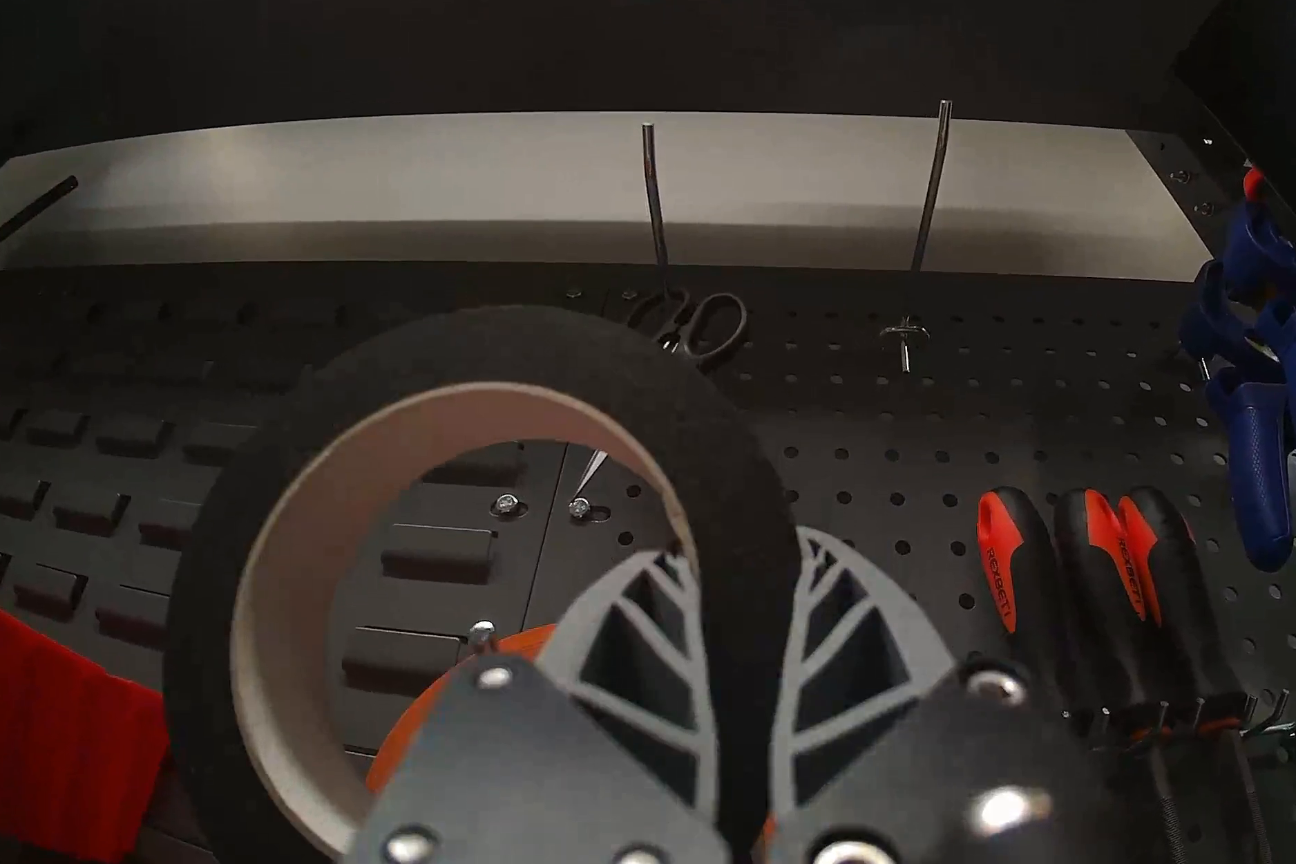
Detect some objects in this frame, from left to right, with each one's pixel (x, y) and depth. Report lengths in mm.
1. black scissors: [704, 332], 318 mm
2. blue clamp: [1209, 328], 315 mm
3. blue clamp: [1252, 413], 278 mm

